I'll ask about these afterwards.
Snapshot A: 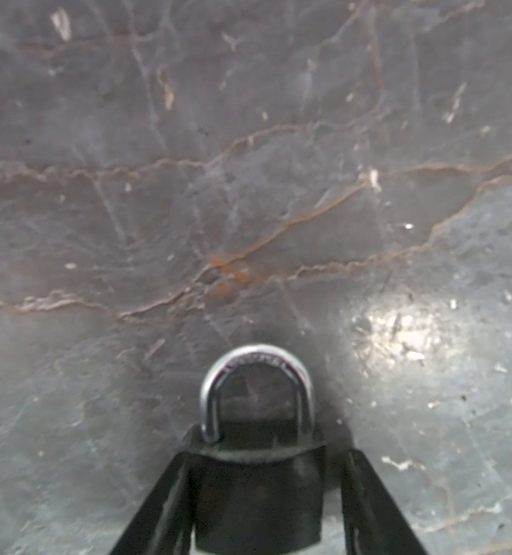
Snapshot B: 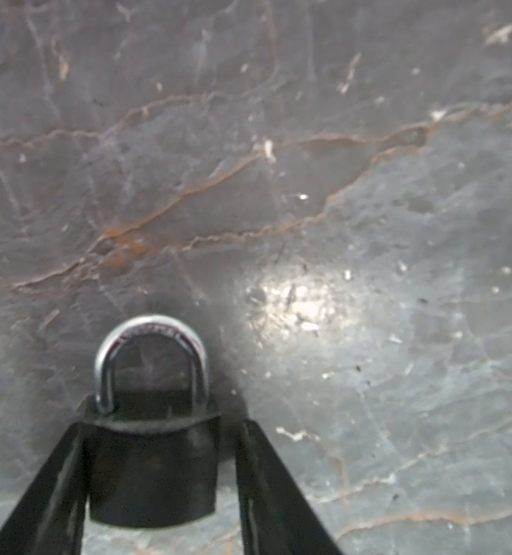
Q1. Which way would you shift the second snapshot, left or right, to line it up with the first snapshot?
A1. Right.

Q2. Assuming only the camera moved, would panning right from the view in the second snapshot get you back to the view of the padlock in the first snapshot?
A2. No.

